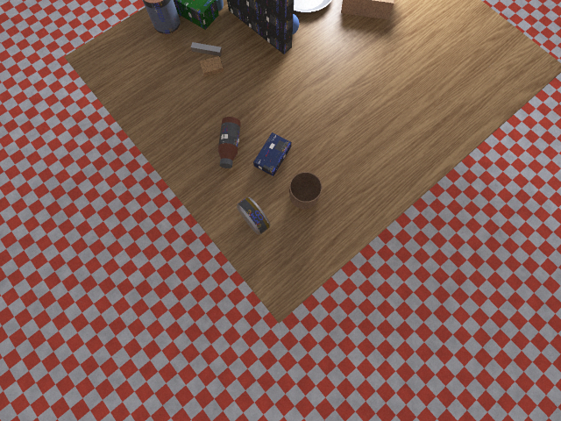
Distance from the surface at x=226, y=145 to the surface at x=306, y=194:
8.7 inches
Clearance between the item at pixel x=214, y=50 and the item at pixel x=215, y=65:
0.4 inches
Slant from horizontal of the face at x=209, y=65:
0 deg
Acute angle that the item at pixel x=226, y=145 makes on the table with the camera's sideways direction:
86 deg
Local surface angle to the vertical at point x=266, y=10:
0 deg
